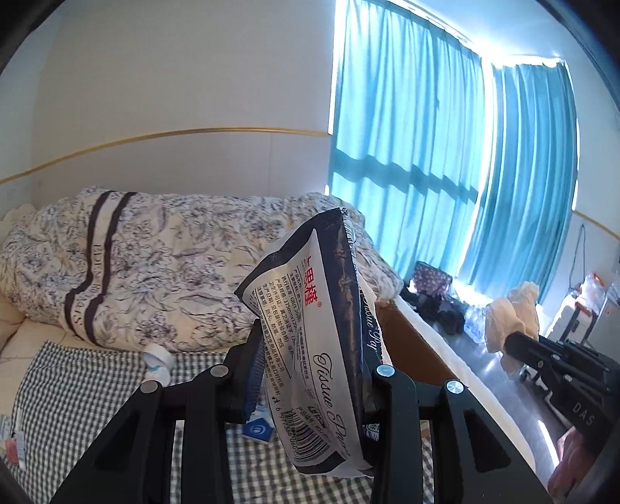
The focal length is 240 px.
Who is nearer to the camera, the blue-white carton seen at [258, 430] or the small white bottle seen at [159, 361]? blue-white carton
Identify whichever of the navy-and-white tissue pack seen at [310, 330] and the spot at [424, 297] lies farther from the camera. spot at [424, 297]
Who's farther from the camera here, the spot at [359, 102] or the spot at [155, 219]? spot at [359, 102]
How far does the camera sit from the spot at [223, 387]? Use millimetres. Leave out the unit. 71
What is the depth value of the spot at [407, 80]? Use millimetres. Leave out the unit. 1124
